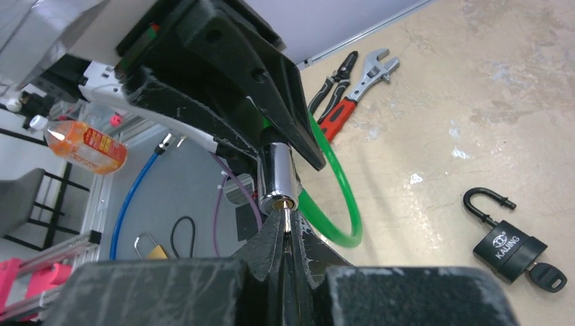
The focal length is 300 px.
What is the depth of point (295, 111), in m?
0.206
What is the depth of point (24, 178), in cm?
201.4
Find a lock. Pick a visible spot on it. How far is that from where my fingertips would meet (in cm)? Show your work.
Where the fingertips would meet: pixel (289, 219), depth ~ 14.8 cm
Lock: pixel (508, 249), depth ~ 32.3 cm
Ahead = object depth - fingertip depth = 32.3 - 14.8 = 17.5 cm
Right of the fingertips ~ 24.1 cm
Down from the fingertips ~ 6.5 cm
Straight-line distance = sqrt(ahead**2 + right**2 + down**2) = sqrt(17.5**2 + 24.1**2 + 6.5**2) = 30.5 cm
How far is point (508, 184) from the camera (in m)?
0.374
